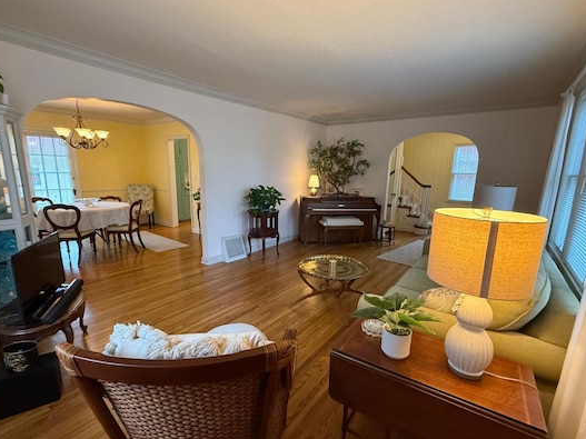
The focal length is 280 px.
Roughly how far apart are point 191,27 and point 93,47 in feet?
3.73

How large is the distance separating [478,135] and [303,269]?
4.03 m

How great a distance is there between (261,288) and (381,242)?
10.8 ft

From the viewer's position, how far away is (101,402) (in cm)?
83

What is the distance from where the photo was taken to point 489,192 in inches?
143

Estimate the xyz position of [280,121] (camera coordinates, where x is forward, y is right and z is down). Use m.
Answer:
(5.35, -0.23, -1.81)

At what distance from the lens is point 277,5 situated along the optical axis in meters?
1.98

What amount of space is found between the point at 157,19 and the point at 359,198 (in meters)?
4.50

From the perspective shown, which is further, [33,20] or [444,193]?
[444,193]

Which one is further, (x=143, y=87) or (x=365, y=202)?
(x=365, y=202)

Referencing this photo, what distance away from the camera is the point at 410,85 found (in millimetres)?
3712

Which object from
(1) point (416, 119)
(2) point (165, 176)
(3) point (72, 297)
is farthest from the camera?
(2) point (165, 176)

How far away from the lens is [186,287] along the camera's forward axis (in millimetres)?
3505

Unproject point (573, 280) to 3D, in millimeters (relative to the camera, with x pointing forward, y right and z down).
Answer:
(2153, 2092, 463)

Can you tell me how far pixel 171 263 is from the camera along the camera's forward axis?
4.34 metres

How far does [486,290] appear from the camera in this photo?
1.02 meters

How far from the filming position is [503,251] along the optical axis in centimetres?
99

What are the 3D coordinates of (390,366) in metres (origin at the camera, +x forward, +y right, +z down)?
(1.29, 0.45, 0.67)

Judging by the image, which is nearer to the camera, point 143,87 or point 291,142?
point 143,87

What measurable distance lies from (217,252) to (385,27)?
3.57 m

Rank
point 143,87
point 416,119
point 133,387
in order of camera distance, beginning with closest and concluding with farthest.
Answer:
point 133,387 → point 143,87 → point 416,119

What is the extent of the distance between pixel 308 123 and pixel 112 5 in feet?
14.1

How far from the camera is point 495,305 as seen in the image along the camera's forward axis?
1495 mm
